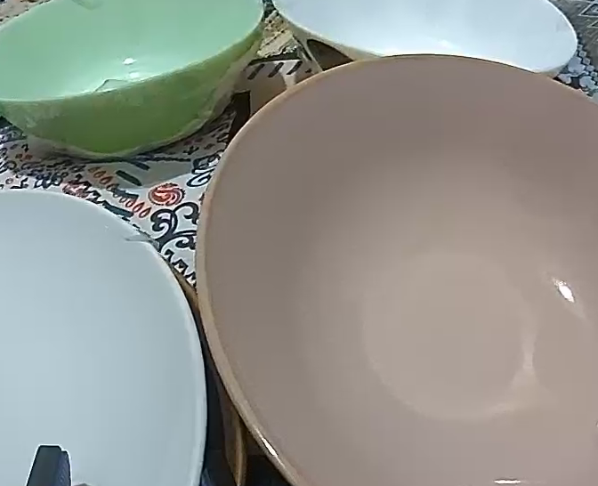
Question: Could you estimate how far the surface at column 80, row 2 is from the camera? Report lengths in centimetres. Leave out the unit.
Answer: 28.1

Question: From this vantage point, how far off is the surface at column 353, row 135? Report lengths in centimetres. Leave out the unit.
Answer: 16.8

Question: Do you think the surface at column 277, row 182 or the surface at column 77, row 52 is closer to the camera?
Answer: surface at column 277, row 182

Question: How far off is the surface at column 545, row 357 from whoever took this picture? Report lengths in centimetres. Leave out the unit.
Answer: 15.6

